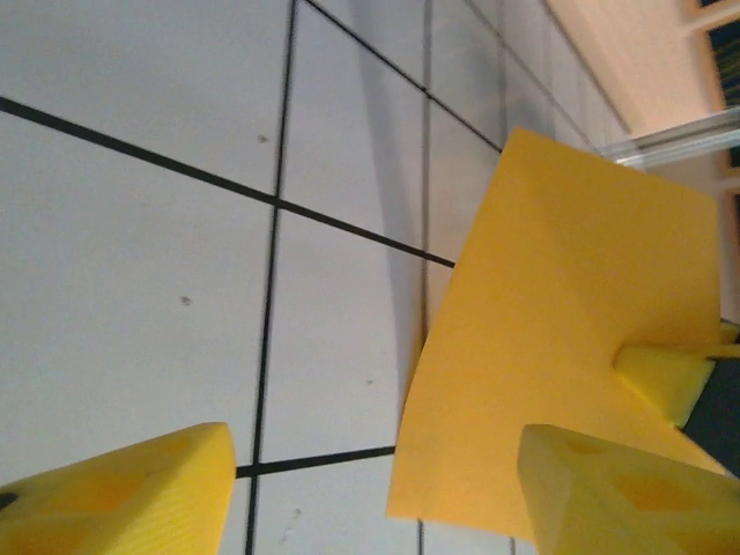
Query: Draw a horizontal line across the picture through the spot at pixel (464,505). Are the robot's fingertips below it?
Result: no
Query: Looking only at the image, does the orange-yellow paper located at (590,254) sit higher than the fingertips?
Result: yes
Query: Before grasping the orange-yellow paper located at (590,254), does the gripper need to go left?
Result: no
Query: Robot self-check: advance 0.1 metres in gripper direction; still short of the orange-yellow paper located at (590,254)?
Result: yes
